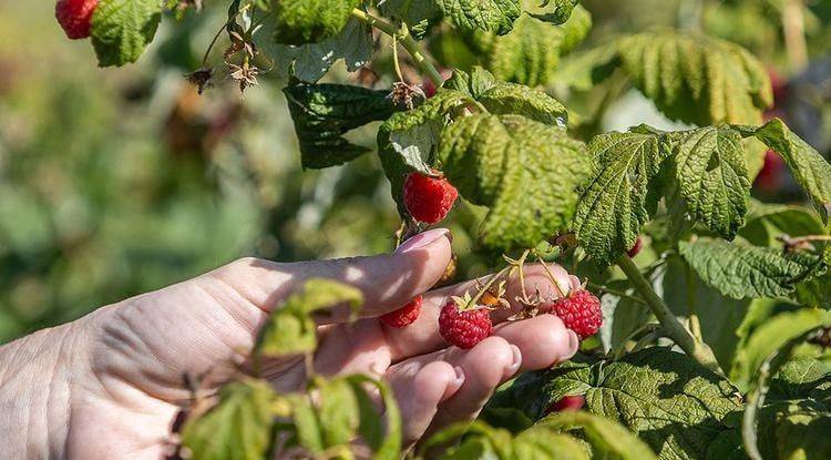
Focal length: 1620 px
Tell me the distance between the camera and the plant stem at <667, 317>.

Around 55.6 centimetres

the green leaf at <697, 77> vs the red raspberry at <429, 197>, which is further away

The green leaf

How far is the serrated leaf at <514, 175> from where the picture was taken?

Around 45.5 centimetres

